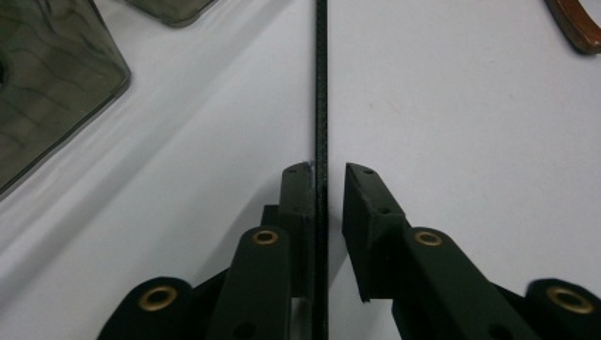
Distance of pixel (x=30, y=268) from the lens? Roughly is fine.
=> about 100 millimetres
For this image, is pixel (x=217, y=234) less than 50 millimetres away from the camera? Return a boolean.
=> false
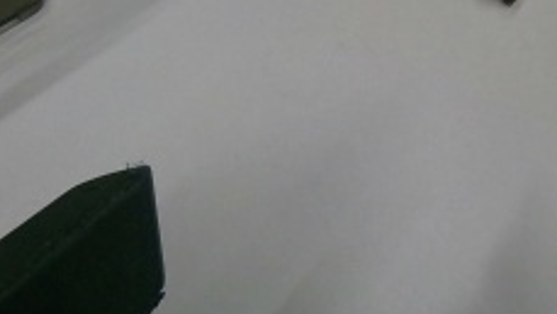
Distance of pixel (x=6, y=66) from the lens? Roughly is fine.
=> about 184 millimetres
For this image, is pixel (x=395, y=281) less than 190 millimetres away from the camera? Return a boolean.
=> true
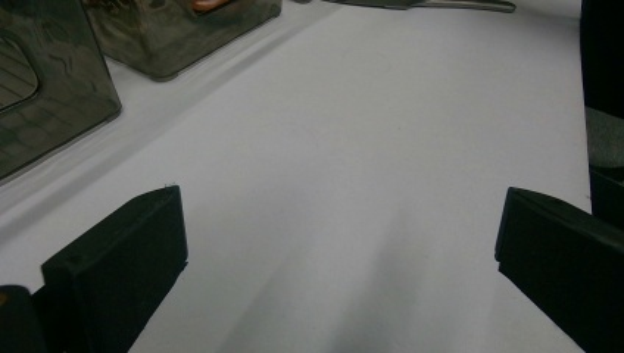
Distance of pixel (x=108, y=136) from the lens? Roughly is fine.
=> about 180 millimetres
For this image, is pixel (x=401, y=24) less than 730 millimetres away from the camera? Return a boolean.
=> true
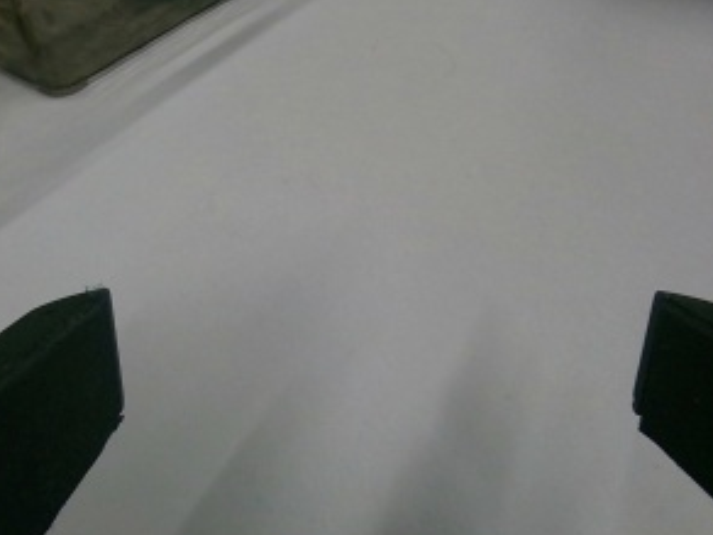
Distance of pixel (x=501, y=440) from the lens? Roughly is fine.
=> about 143 millimetres
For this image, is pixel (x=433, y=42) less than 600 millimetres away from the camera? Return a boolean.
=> true
